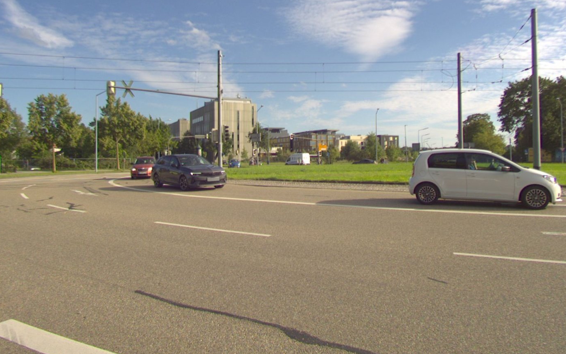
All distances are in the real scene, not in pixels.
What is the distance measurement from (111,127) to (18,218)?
46700 millimetres

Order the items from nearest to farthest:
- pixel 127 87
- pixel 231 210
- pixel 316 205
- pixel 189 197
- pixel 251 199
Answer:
pixel 231 210 < pixel 316 205 < pixel 251 199 < pixel 189 197 < pixel 127 87

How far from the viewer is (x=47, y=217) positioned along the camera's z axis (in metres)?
10.00

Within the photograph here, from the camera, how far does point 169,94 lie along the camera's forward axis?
27.7 m

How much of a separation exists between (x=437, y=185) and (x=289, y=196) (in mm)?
4743

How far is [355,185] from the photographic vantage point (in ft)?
56.1

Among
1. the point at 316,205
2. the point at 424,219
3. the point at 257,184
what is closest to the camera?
the point at 424,219

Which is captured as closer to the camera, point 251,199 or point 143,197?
point 251,199

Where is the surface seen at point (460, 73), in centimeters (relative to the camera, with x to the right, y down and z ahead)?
(1325, -755, 3073)

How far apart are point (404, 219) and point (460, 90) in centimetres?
2543

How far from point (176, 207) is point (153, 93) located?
18464 mm

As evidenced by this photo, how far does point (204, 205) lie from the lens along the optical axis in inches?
462

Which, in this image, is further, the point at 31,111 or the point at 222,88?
the point at 31,111

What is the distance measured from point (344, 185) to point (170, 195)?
7.12 meters

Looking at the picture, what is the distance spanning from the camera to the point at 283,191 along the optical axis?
1555 centimetres

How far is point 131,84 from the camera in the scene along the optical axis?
89.5 feet

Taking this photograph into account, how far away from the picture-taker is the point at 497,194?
405 inches

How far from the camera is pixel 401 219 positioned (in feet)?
29.2

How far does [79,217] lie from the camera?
9.72 meters

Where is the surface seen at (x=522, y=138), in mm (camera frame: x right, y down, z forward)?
(46588, -7318, 81238)

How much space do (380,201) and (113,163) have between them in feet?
208

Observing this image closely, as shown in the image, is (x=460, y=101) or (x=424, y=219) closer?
(x=424, y=219)

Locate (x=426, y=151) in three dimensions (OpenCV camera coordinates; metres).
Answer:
(3.83, -0.68, 11.08)
